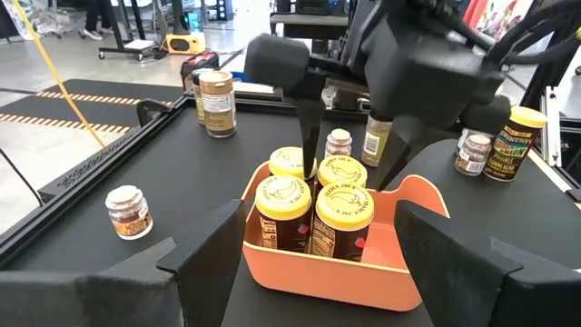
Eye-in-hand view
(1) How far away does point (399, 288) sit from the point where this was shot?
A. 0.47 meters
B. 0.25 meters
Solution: B
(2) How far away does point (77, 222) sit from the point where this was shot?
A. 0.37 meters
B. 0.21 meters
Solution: A
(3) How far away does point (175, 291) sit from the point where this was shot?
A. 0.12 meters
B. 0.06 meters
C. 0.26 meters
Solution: B
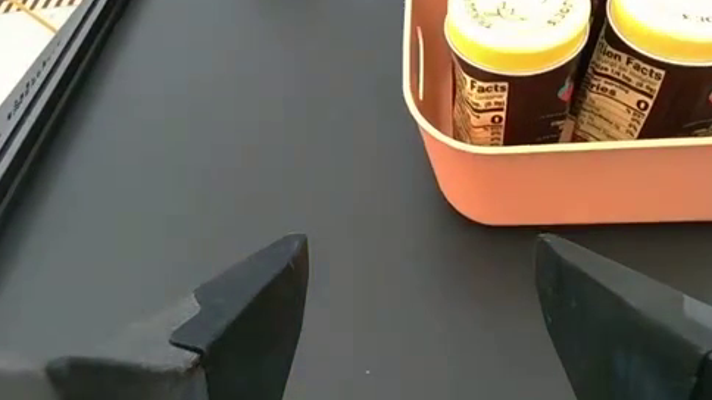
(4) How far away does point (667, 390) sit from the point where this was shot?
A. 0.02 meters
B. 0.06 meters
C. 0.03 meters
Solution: B
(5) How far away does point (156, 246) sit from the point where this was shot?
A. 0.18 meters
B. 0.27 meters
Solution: B
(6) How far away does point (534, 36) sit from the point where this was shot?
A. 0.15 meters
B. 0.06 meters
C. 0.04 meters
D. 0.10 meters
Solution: A
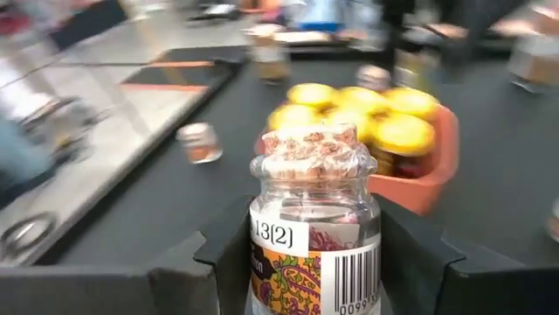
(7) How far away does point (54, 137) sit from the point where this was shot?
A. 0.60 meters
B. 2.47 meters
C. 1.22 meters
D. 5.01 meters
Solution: B
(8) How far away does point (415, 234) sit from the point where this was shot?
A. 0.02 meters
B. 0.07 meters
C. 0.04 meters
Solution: B
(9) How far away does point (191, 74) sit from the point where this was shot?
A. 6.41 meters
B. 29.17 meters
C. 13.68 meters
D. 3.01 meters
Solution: D
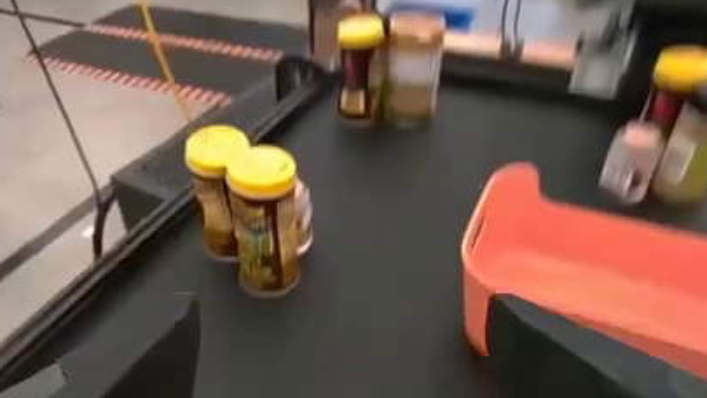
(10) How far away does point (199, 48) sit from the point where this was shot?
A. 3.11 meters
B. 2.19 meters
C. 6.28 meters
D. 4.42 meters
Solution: A
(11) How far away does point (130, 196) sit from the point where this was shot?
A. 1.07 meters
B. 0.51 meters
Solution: A
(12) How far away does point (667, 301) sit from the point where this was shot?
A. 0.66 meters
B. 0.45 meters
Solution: B
